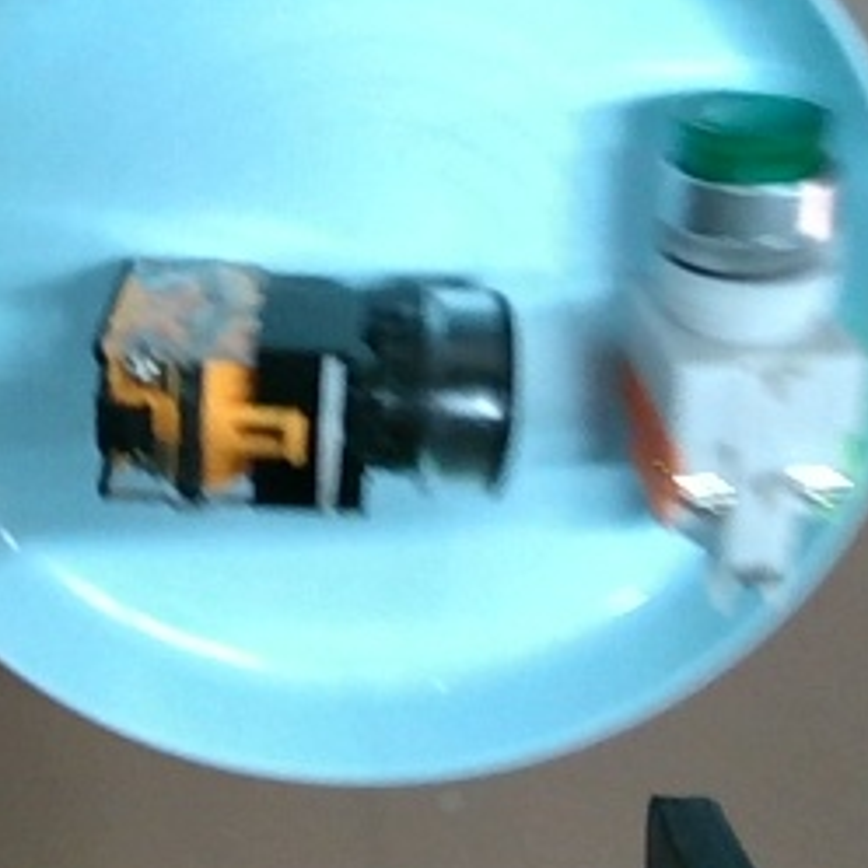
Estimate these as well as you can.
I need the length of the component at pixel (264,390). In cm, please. About 6.6 cm
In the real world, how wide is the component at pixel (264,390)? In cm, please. About 3.8 cm
